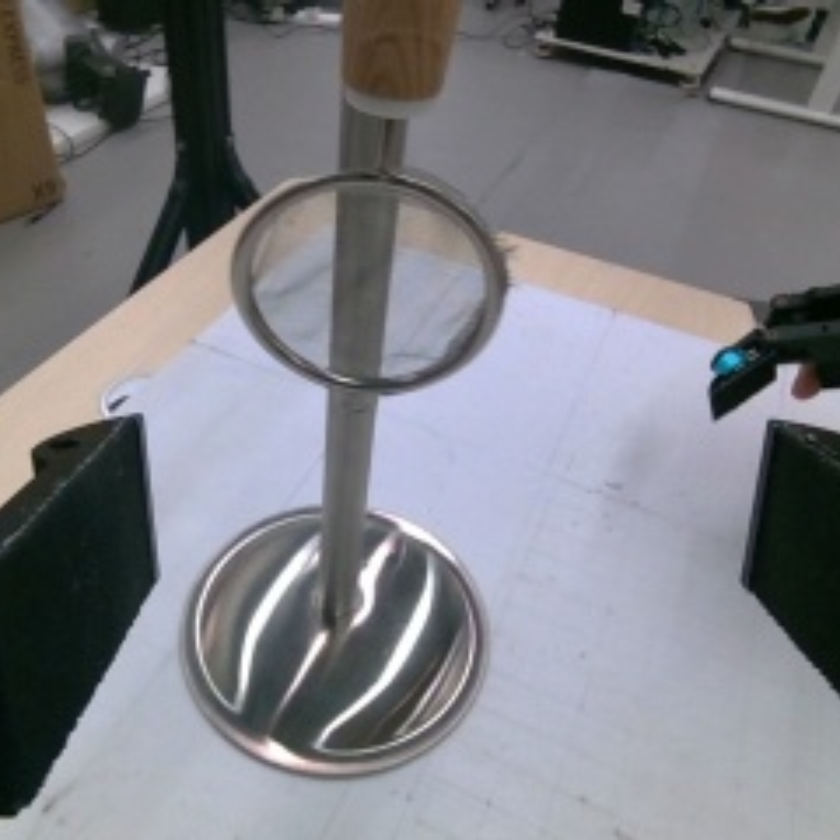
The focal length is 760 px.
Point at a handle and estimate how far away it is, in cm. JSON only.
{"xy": [376, 47], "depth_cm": 18.3}
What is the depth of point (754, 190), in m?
2.303
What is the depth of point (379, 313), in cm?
23.8
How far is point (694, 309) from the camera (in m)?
0.626
